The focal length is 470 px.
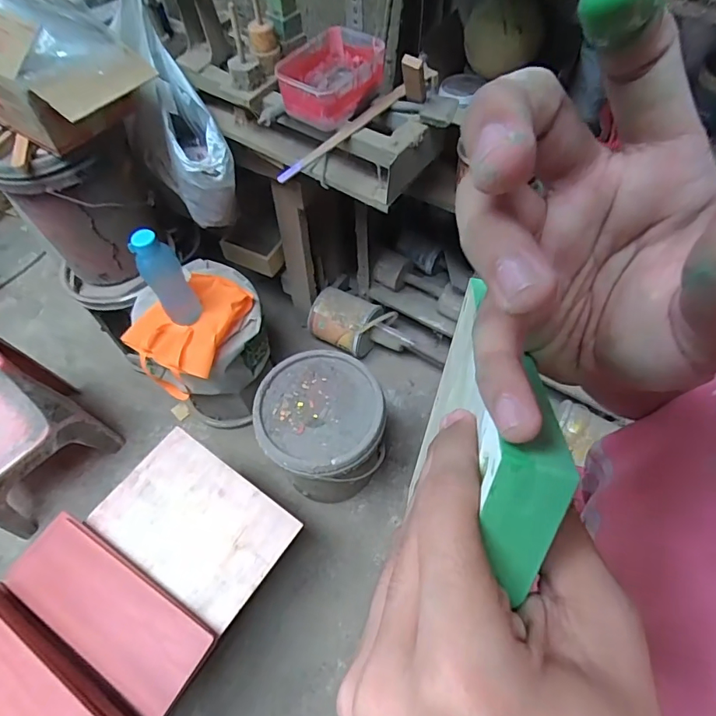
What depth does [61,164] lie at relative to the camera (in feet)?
3.29

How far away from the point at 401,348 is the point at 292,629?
85.1 cm

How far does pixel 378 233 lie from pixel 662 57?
4.655 ft

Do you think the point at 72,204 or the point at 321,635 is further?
the point at 321,635

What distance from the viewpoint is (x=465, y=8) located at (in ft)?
3.48

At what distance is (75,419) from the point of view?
4.237 ft

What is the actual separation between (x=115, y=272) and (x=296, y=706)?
46.86 inches

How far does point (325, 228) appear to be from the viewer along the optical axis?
5.260ft

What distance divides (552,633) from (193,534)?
1071 mm

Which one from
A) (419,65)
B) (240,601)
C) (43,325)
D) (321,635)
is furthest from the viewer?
(43,325)

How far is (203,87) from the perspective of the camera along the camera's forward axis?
1.04 metres

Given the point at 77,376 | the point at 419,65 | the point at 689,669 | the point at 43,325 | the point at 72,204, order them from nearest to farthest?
the point at 689,669, the point at 419,65, the point at 72,204, the point at 77,376, the point at 43,325

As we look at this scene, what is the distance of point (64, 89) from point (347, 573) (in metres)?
1.25

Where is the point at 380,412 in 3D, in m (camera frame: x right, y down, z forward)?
(0.053, 0.130, 1.144)

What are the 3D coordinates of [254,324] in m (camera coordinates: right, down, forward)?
(-0.271, -0.086, 1.236)

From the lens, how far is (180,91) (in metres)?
1.04

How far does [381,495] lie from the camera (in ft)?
4.60

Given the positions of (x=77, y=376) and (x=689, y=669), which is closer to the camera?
(x=689, y=669)

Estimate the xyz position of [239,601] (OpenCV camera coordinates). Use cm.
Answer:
(-23.9, 49.0, 95.5)

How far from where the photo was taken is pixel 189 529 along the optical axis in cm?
106.5

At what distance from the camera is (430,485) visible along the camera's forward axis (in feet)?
0.43

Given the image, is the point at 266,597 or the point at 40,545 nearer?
the point at 40,545

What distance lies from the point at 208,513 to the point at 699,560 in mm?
1034
